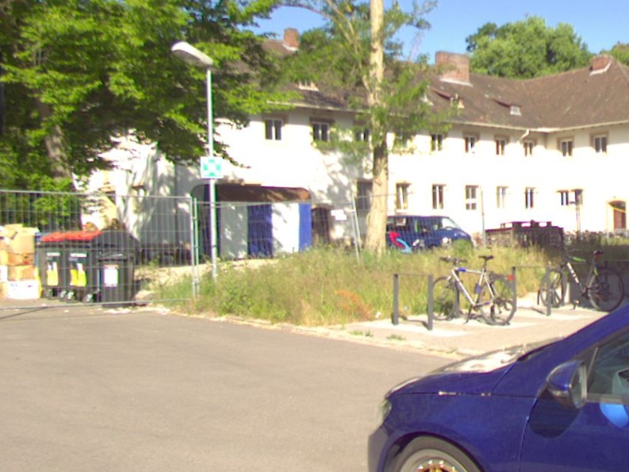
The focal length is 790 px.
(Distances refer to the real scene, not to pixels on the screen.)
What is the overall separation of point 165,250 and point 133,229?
3493 mm

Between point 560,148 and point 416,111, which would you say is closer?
point 416,111

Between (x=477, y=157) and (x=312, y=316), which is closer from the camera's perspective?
(x=312, y=316)

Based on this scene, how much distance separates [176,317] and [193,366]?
6032mm

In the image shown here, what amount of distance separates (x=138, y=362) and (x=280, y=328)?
2.73 metres

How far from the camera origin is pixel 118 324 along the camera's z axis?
48.6ft

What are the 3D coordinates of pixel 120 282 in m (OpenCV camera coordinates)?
(-3.54, 0.83, 15.62)

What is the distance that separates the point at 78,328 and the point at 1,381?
18.5 ft

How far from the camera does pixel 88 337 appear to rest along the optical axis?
12.7 meters

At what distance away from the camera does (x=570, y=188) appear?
49.9m

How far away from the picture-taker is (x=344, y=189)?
42.6 m

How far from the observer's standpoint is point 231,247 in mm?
26622

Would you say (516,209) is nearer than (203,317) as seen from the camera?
No

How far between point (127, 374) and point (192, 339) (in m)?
3.17

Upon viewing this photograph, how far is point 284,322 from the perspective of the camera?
12.0 m

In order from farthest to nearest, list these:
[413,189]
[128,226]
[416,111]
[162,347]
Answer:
[413,189] → [128,226] → [416,111] → [162,347]

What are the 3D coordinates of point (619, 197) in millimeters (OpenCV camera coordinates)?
(18868, -2339, 46681)

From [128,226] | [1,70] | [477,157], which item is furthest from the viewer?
[477,157]

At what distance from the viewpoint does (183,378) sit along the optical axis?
8507 mm

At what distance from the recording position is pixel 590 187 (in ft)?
160

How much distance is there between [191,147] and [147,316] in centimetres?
552

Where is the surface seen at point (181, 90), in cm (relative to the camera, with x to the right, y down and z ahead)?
(-328, -363, 2109)

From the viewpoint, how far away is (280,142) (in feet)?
140
